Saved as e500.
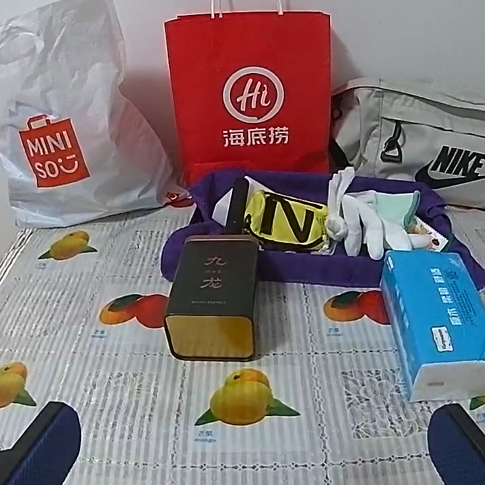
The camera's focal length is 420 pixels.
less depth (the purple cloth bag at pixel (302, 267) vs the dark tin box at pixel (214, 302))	The dark tin box
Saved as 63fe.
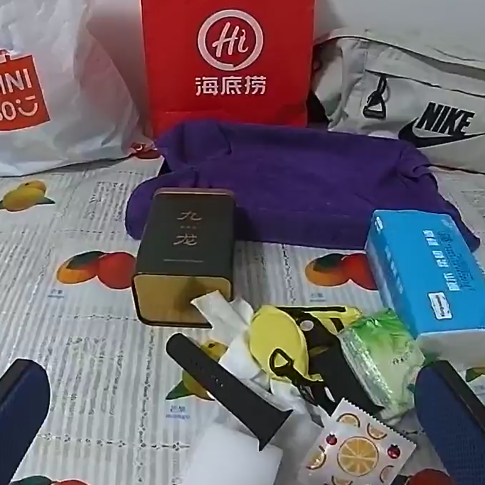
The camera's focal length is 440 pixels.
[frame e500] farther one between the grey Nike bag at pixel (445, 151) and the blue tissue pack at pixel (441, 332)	The grey Nike bag
